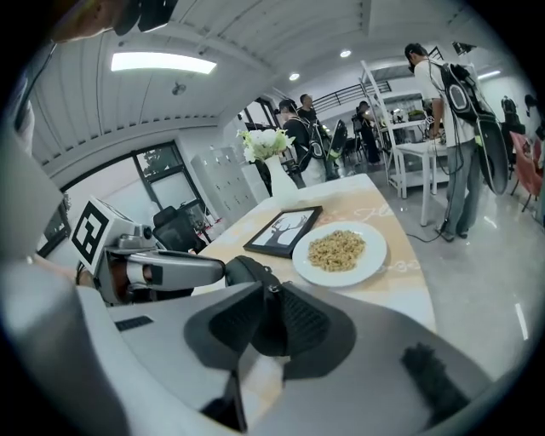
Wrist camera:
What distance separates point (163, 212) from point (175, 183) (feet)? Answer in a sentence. Point (163, 212) and point (175, 183) are 4.4 ft apart.
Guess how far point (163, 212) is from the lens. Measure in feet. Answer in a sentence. The distance from the camera to point (163, 212) is 4.4 ft.
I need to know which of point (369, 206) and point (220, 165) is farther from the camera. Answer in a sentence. Between point (369, 206) and point (220, 165), the greater distance from the camera belongs to point (220, 165).
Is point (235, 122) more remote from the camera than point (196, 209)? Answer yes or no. Yes
